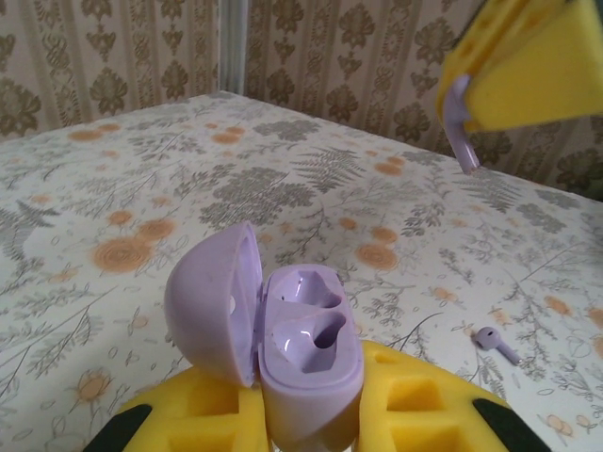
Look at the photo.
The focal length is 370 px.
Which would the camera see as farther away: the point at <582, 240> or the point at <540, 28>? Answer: The point at <582, 240>
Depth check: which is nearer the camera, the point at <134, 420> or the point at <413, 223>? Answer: The point at <134, 420>
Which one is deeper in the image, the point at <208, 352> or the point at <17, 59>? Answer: The point at <17, 59>
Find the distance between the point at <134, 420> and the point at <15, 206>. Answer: 361 mm
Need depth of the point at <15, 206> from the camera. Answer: 329 mm
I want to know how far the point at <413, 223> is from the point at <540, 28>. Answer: 311 mm
